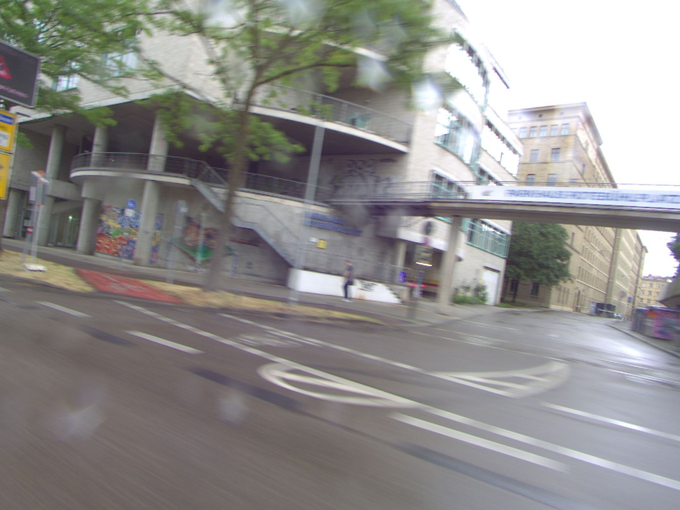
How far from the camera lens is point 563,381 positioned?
8480 millimetres

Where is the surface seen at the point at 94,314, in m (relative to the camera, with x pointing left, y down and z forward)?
(4.96, 1.16, 8.24)

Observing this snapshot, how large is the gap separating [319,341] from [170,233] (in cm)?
1744

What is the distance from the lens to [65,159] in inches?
1436

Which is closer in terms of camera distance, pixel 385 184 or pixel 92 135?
pixel 385 184

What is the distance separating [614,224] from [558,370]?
32.5ft

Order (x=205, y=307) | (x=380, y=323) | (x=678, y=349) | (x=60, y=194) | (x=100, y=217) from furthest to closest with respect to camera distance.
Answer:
1. (x=60, y=194)
2. (x=100, y=217)
3. (x=678, y=349)
4. (x=380, y=323)
5. (x=205, y=307)

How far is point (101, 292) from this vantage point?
38.1 ft

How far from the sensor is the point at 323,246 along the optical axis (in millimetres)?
23796

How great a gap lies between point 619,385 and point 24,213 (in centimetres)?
4246

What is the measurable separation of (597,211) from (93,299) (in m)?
17.5

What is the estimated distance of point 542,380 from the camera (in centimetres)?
820

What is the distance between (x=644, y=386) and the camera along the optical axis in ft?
30.0

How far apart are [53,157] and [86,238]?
8678 mm

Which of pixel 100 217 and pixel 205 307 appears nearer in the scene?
pixel 205 307

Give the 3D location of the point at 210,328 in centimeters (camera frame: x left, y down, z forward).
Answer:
(270, 147, 856)

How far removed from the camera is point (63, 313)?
25.9 ft

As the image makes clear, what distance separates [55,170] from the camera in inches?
1198

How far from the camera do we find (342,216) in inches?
953

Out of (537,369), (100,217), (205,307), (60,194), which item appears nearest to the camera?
(537,369)

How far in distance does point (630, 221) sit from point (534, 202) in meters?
3.42

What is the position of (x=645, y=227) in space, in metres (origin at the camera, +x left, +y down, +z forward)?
(-11.60, -1.01, 16.43)

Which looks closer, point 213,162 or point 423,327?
point 423,327
